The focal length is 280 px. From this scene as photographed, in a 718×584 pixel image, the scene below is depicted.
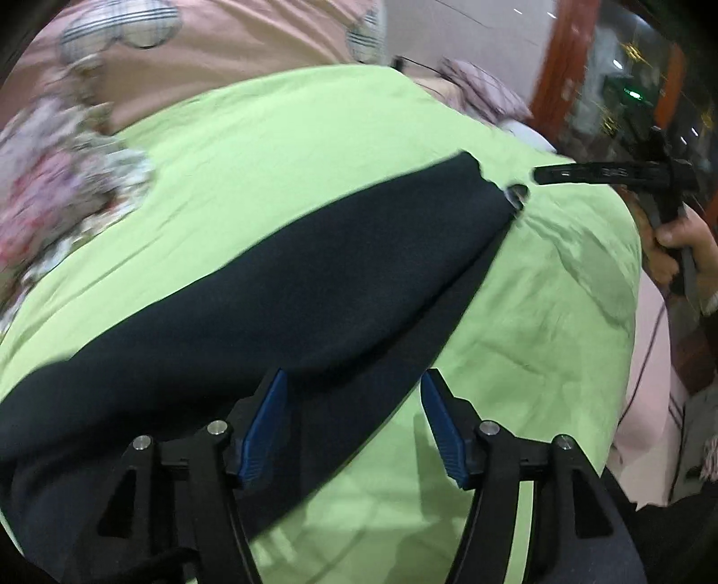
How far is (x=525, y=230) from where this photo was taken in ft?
0.794

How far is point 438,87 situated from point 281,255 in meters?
1.186

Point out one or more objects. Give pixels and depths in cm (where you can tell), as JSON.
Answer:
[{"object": "light green sheet", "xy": [313, 148], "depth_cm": 30.9}, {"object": "pink quilt", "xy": [224, 49]}, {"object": "floral cloth", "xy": [59, 189]}]

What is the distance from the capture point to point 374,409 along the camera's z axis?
15.3 cm

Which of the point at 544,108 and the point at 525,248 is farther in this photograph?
the point at 544,108

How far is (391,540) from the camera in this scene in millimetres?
120

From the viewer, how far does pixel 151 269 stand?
0.213 meters

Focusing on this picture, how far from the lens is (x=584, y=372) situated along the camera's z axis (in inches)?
6.66

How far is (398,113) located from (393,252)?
1.194 ft

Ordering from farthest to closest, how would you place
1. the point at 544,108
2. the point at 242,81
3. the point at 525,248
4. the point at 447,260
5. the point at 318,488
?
the point at 544,108 → the point at 242,81 → the point at 525,248 → the point at 447,260 → the point at 318,488

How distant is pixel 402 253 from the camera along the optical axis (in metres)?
0.193

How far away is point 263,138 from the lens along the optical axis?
313 millimetres

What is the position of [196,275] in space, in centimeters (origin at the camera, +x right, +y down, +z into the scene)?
(-13.3, -2.3, 21.0)

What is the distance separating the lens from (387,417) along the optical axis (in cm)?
15.3

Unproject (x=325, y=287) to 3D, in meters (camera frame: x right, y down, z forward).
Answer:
(-0.017, -0.009, 0.173)

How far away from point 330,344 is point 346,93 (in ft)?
1.585

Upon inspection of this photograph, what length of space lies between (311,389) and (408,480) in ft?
0.268

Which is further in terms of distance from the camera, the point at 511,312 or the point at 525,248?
the point at 525,248
